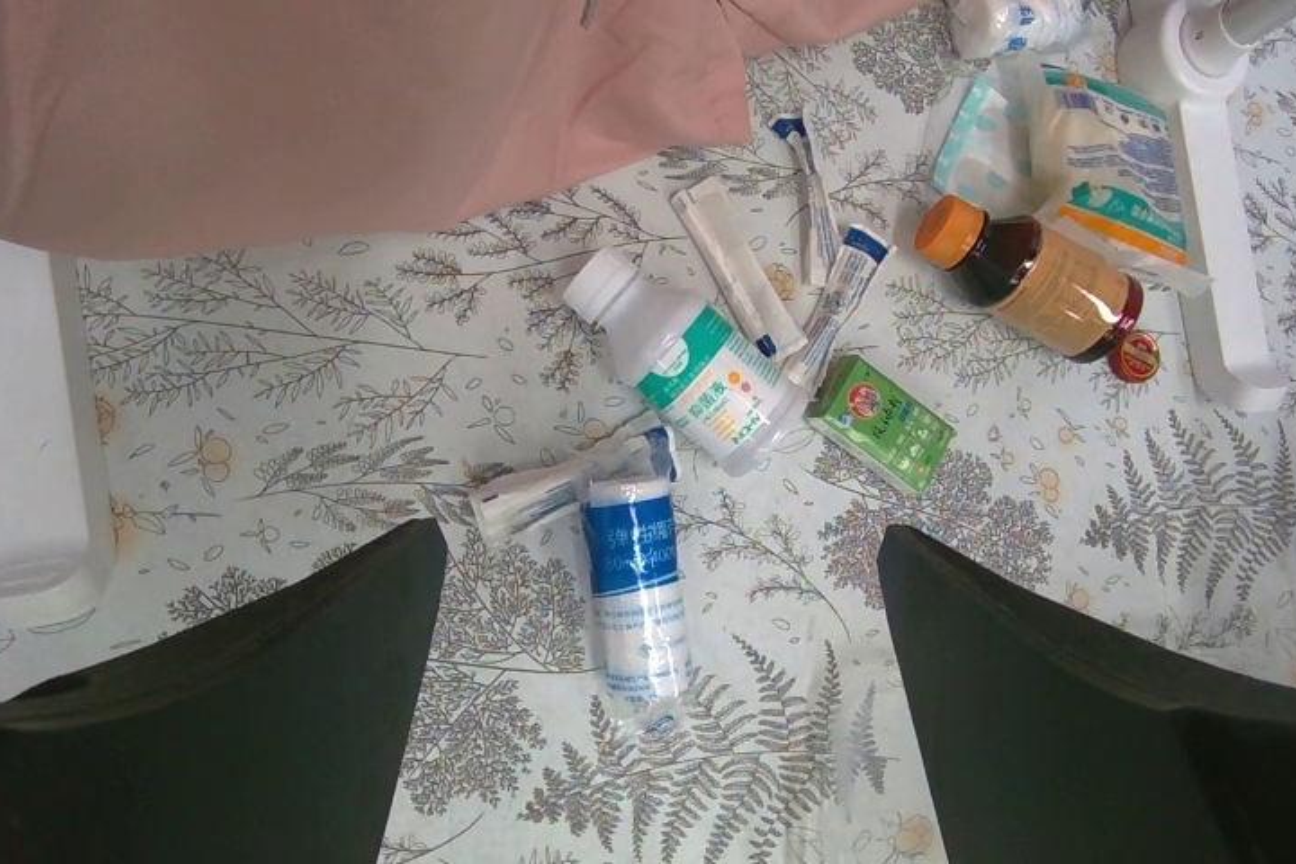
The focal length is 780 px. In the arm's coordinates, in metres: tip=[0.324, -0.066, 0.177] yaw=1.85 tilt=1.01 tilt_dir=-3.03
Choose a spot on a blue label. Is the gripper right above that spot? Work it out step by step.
Blue label: at (630, 530)
Spot straight below the gripper: (562, 533)
Error right in the image: about 0.021 m
Error up in the image: about 0.001 m
Image right, in the arm's axes = (cos(yaw), sin(yaw)) = (cos(1.85), sin(1.85)) = (-0.276, 0.961)
Image up, in the arm's axes = (-sin(yaw), cos(yaw)) = (-0.961, -0.276)
Move = error right * image right + error up * image up = 0.021 * (-0.276, 0.961) + 0.001 * (-0.961, -0.276) = (-0.007, 0.020) m
Target = tip + move = (0.324, -0.066) + (-0.007, 0.020) = (0.317, -0.046) m
Distance to move = sqrt((-0.007)^2 + 0.020^2) = 0.021 m
Lined up (within 0.02 m)? 0.021 >= 0.02, so no
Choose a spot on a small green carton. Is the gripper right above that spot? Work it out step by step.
Small green carton: at (864, 413)
Spot straight below the gripper: (562, 533)
Error right in the image: about 0.125 m
Error up in the image: about 0.051 m
Image right, in the arm's axes = (cos(yaw), sin(yaw)) = (cos(1.85), sin(1.85)) = (-0.276, 0.961)
Image up, in the arm's axes = (-sin(yaw), cos(yaw)) = (-0.961, -0.276)
Move = error right * image right + error up * image up = 0.125 * (-0.276, 0.961) + 0.051 * (-0.961, -0.276) = (-0.084, 0.106) m
Target = tip + move = (0.324, -0.066) + (-0.084, 0.106) = (0.240, 0.040) m
Distance to move = sqrt((-0.084)^2 + 0.106^2) = 0.135 m
Lined up (within 0.02 m)? 0.135 >= 0.02, so no
